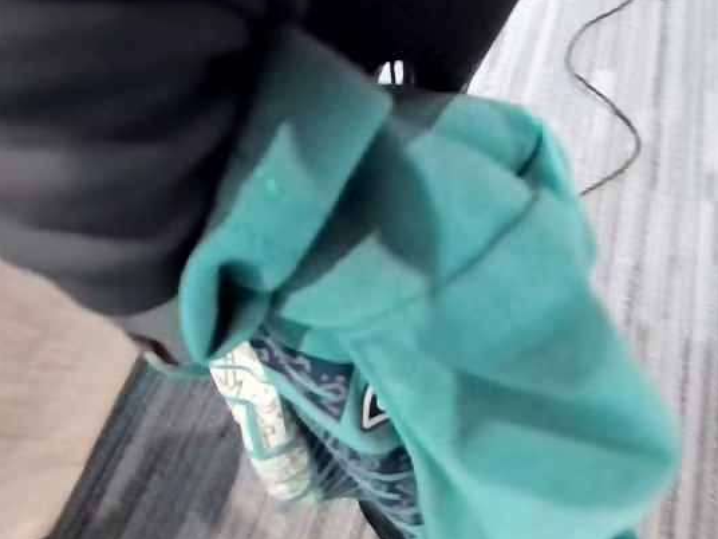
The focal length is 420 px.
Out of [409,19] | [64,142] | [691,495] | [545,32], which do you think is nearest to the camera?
[64,142]

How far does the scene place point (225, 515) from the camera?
511mm

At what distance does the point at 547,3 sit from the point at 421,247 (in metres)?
1.117

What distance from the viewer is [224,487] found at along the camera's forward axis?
0.529 m

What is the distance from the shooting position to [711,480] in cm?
52.1

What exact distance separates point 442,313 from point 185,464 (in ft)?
1.959

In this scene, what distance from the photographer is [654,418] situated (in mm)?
91

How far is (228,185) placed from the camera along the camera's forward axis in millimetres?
66

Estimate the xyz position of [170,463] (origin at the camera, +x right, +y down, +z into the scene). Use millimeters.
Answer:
(-258, 266, 549)

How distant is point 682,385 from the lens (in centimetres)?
57.4

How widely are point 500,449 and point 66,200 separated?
3.36 inches

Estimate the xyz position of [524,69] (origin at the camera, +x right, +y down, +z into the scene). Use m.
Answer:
(0.322, -0.392, 0.872)

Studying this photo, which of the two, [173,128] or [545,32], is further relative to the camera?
[545,32]

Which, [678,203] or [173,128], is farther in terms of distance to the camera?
[678,203]

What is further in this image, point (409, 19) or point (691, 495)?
point (691, 495)

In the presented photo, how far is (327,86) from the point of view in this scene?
0.215ft

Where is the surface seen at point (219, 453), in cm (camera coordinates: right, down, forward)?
(-19.2, 25.3, 55.1)

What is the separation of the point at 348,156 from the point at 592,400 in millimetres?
66

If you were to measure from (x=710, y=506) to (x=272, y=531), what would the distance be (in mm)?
523

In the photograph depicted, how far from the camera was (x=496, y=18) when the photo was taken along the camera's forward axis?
0.080 meters

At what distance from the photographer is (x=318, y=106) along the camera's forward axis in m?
0.065

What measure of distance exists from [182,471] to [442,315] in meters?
0.598

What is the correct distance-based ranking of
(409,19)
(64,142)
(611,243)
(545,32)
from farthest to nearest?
(545,32), (611,243), (409,19), (64,142)
